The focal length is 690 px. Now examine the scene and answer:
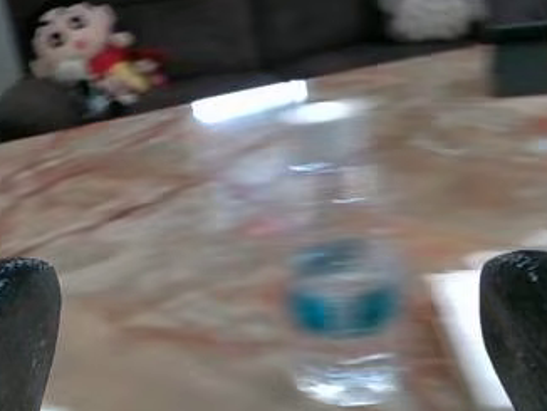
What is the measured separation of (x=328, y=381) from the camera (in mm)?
301

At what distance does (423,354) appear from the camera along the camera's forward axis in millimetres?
333

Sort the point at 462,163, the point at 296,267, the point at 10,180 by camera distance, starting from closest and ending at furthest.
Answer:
the point at 296,267 → the point at 462,163 → the point at 10,180

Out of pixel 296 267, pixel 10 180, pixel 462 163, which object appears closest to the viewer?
pixel 296 267

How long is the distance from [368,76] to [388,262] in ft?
1.991

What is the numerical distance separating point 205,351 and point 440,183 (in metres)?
0.240

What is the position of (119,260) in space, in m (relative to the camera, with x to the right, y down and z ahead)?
(-0.108, 0.038, 0.473)

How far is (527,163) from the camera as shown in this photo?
52.5 cm

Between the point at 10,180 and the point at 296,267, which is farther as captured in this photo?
the point at 10,180

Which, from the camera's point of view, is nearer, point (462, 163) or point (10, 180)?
point (462, 163)

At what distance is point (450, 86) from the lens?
0.769 m

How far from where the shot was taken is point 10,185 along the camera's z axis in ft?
2.243

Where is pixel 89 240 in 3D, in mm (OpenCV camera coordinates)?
(-141, 26, 513)

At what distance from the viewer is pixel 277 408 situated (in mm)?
312

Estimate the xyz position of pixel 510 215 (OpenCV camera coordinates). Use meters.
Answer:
(0.152, 0.006, 0.454)

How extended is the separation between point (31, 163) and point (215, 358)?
1.590 ft

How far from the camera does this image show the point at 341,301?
279 mm

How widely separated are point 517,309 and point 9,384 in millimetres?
65

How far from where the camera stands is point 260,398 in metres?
0.320

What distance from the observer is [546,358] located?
86mm

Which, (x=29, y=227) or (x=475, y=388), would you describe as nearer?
(x=475, y=388)

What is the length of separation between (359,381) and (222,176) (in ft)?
1.063

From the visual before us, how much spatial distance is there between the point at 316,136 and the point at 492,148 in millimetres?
337
